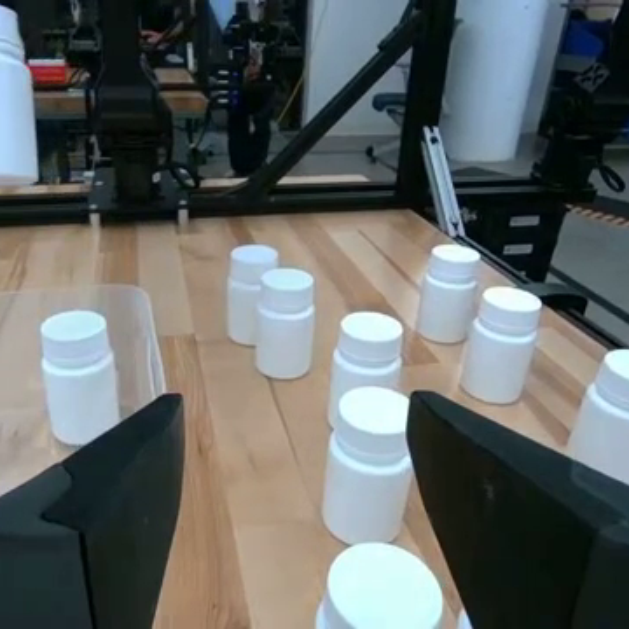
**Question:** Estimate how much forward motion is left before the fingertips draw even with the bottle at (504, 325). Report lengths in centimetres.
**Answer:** 23.6

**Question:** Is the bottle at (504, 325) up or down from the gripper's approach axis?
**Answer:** down

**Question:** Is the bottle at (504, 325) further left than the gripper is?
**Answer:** no

